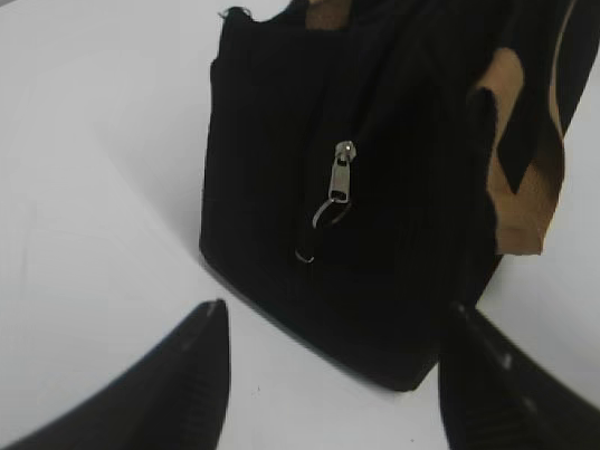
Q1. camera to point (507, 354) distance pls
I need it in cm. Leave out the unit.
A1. 9.3

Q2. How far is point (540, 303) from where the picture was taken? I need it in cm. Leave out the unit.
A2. 32.8

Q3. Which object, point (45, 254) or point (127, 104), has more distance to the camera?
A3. point (127, 104)

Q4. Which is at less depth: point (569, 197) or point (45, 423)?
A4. point (45, 423)

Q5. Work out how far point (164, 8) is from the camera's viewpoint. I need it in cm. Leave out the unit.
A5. 45.8

